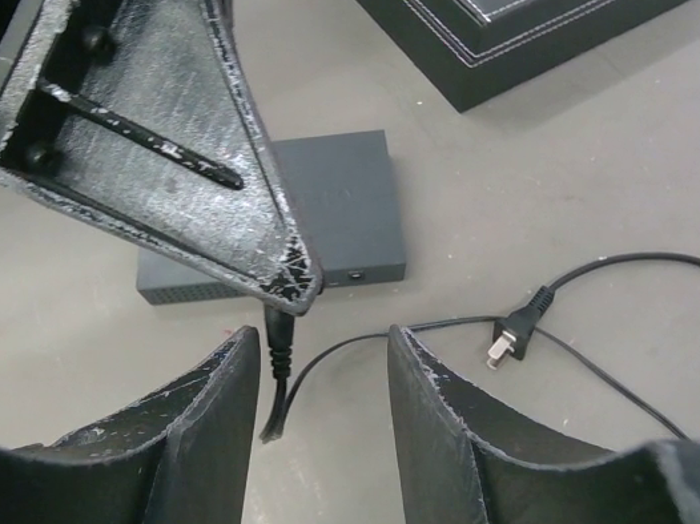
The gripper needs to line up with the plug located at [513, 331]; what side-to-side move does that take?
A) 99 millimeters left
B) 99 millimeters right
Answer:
B)
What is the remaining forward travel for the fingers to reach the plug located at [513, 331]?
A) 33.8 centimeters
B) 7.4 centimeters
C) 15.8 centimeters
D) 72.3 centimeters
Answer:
B)
